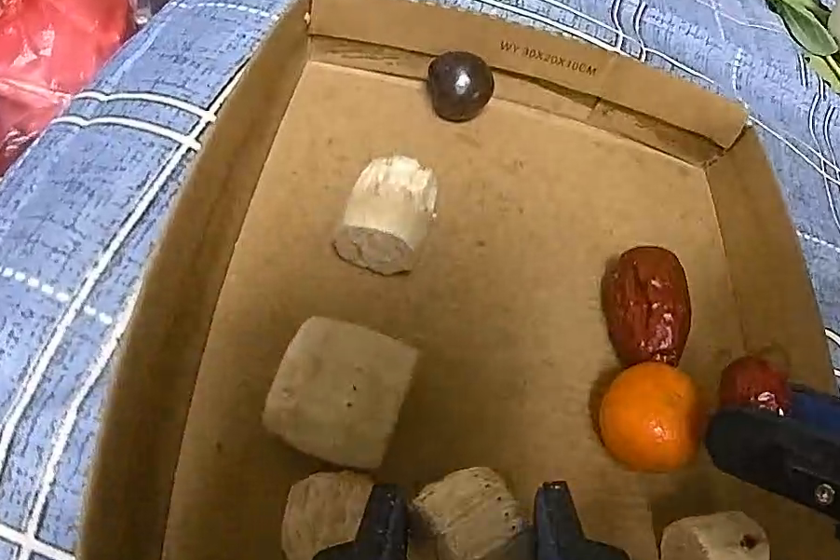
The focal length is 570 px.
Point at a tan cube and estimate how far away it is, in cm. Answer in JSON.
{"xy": [341, 383], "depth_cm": 12.6}
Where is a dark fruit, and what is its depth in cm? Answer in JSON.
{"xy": [460, 80], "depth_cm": 20.2}
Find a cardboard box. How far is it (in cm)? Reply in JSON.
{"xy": [594, 152], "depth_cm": 23.3}
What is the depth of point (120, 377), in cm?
10.6
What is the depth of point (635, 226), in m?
0.220
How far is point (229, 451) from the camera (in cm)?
14.0
